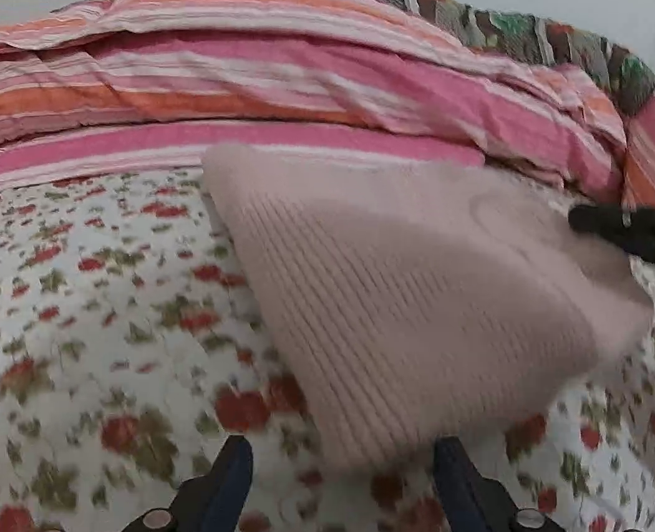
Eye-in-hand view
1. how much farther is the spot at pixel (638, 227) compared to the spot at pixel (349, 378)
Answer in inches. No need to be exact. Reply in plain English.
1 inch farther.
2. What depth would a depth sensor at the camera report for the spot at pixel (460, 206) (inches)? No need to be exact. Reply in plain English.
Around 9 inches.
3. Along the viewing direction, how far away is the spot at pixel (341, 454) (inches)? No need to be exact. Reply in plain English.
The camera is 4 inches from the spot at pixel (341, 454).
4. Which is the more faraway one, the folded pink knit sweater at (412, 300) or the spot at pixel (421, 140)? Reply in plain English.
The spot at pixel (421, 140) is farther.
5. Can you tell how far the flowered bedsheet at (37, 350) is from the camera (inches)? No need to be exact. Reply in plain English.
6 inches.
